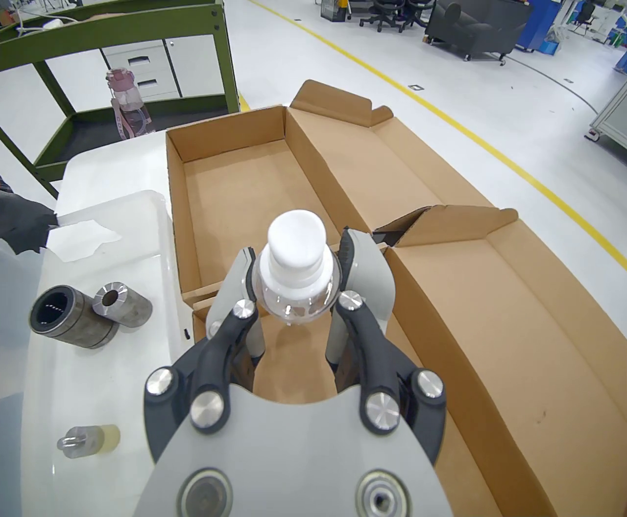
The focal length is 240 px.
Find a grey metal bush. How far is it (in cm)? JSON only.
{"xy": [122, 304], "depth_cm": 24.0}
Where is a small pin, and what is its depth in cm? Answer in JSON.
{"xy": [87, 441], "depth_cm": 18.2}
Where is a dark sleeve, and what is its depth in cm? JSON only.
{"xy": [73, 318], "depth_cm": 21.7}
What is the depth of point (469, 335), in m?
0.21
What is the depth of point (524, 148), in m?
1.58
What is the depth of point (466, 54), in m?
2.62
